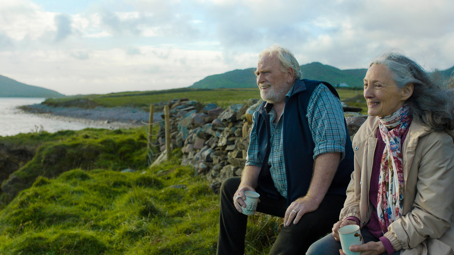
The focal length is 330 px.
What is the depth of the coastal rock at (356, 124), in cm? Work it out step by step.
Edge pixels: (345, 118), (367, 118)
Physical span ~ 29.3 cm
Span in pixels = 367 - 345 = 22 px
Distance = focal length * physical span / span in pixels = 330 * 29.3 / 22 = 439.5 cm
